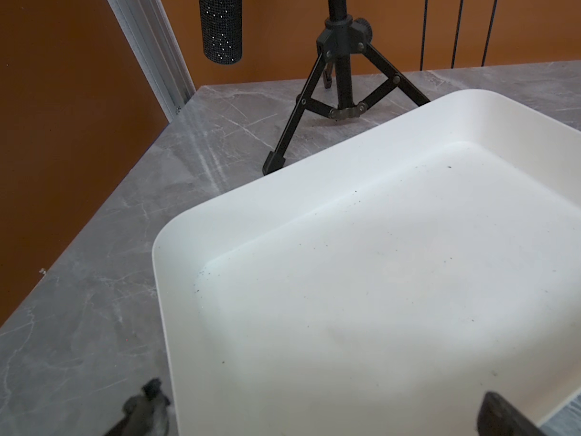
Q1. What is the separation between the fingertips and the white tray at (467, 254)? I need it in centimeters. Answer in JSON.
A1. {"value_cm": 14.9}

